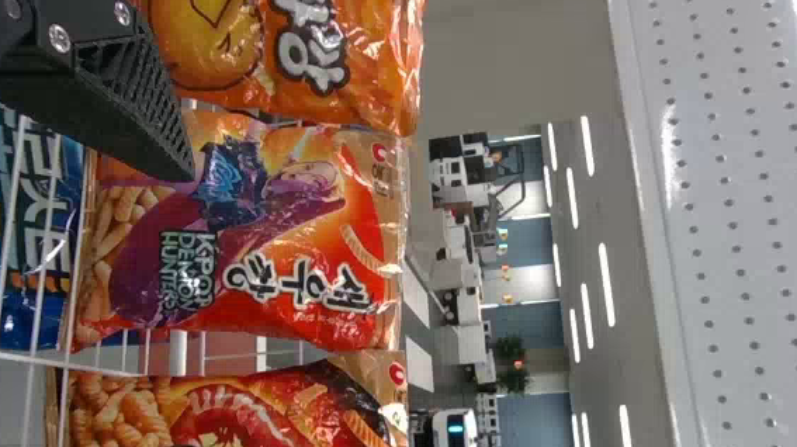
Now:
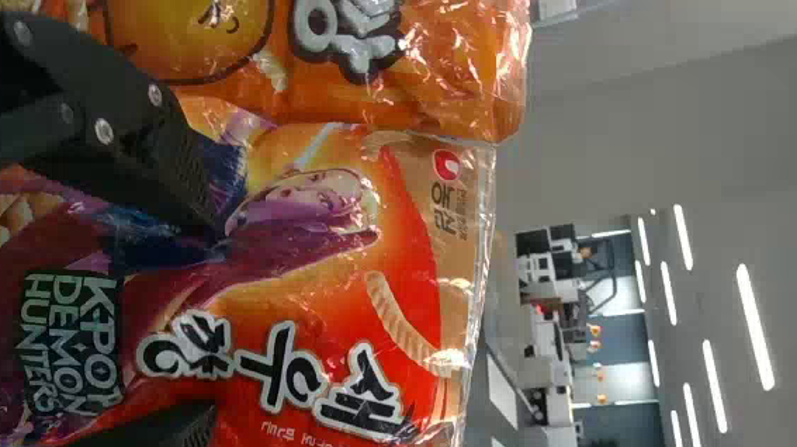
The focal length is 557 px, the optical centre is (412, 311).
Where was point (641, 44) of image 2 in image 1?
out of view
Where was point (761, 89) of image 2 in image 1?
hidden
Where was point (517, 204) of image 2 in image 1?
[430, 116]
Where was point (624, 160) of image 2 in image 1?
[528, 78]
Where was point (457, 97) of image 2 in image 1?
[380, 108]
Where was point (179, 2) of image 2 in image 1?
[204, 34]
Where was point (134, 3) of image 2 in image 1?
[174, 36]
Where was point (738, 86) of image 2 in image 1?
hidden
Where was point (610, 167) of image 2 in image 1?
[515, 84]
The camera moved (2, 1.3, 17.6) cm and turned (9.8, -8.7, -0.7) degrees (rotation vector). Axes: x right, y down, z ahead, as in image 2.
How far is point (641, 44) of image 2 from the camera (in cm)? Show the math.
In image 1: out of view, so can't triangulate
Depth by eye ≈ 157.1 cm
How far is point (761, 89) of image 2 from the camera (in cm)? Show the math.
In image 1: hidden, so can't triangulate
Depth by eye ≈ 157.7 cm
